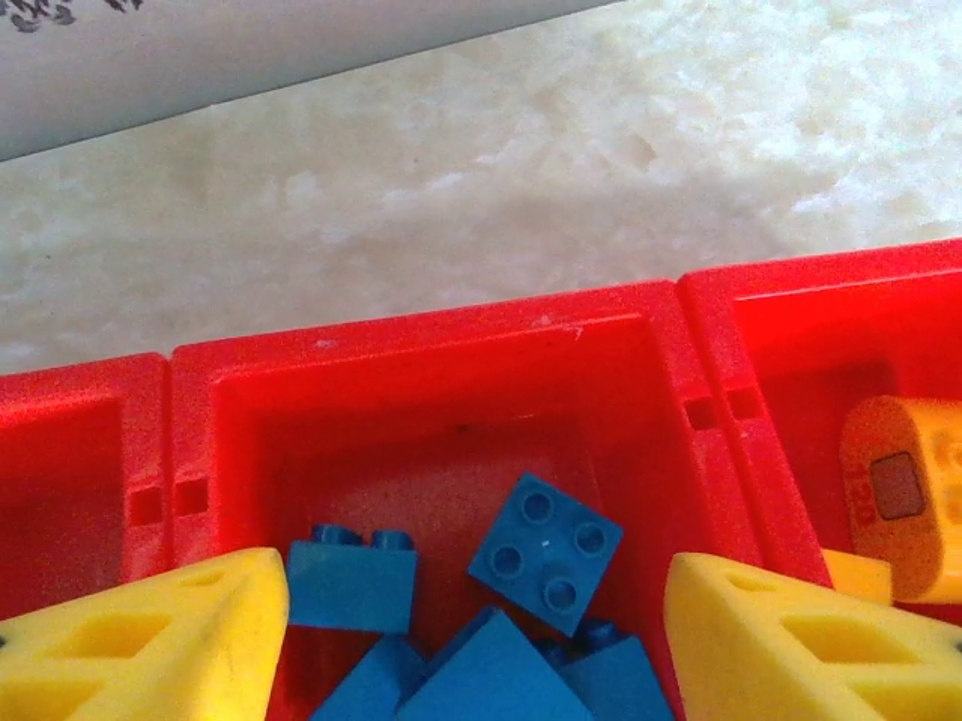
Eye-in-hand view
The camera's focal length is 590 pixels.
Seen from the wrist camera, if the gripper carried a box over to the yellow rounded lego @ (899, 442), which way would the gripper move, right or left?
=> right
If I stand where the camera is, which way do I move my hand to go from the yellow rounded lego @ (899, 442) to the small blue studded plastic brick @ (388, 672), right or left?
=> left
To stop the small blue studded plastic brick @ (388, 672) from being pushed sideways into the blue lego @ (546, 552), which side of the small blue studded plastic brick @ (388, 672) should a stopper go on, left or right, as the camera sees it?
=> right
If this image loads line by line from the bottom up, which of the small blue studded plastic brick @ (388, 672) or the yellow rounded lego @ (899, 442) appears on screen first?
=> the small blue studded plastic brick
